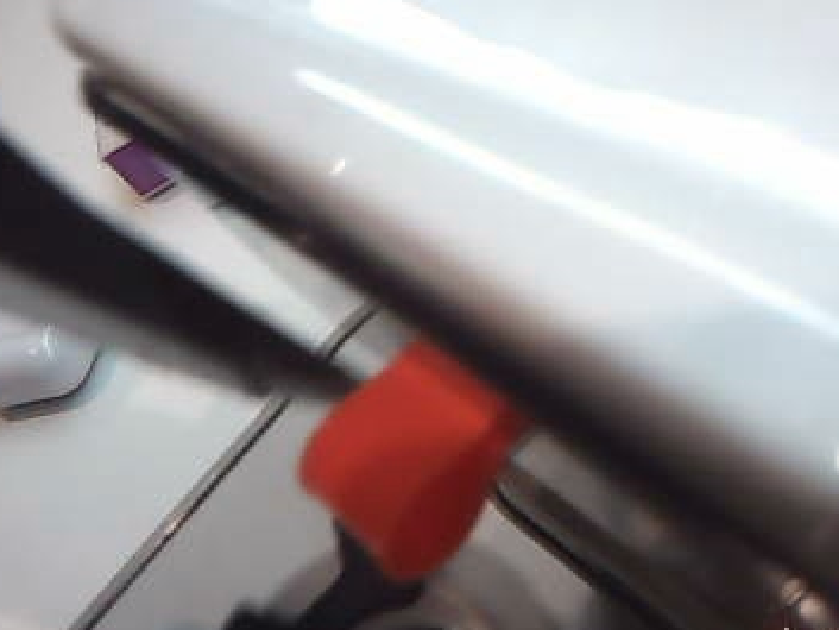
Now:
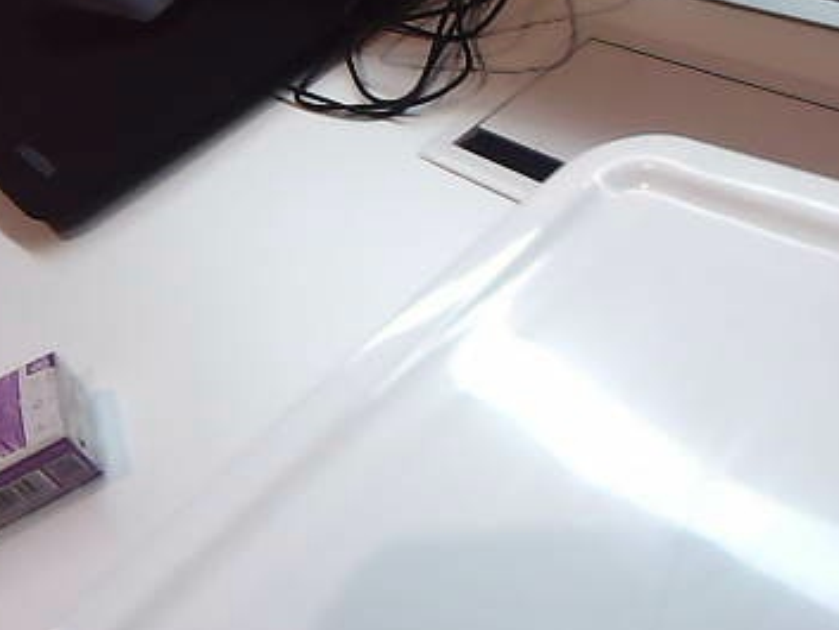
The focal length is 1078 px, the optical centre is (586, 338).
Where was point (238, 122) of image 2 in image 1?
out of view
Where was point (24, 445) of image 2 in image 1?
hidden
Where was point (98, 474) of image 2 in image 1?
hidden
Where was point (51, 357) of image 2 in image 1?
out of view
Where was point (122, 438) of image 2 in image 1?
hidden
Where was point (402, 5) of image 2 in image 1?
out of view
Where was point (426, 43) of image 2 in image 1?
out of view
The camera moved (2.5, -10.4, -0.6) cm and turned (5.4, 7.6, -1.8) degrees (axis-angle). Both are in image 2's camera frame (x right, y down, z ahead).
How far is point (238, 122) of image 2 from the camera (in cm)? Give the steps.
In image 1: out of view, so can't triangulate
Depth by eye ≈ 56.2 cm
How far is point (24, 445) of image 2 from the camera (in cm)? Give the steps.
In image 1: hidden, so can't triangulate
Depth by eye ≈ 38.1 cm
